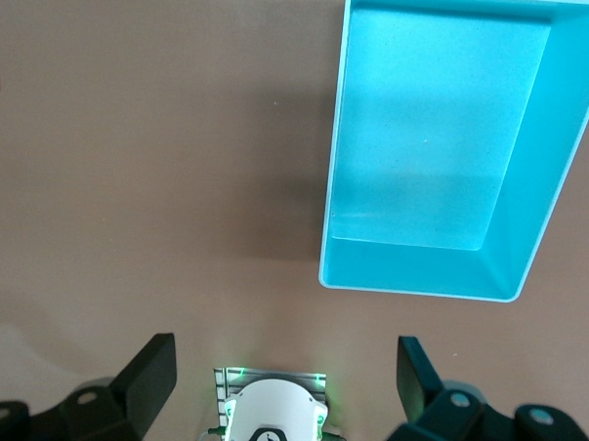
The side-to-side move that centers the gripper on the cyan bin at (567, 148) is 0.263 metres right.
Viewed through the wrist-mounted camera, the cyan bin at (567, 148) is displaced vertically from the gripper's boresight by 0.094 metres up.
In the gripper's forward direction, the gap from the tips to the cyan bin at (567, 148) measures 0.218 metres.
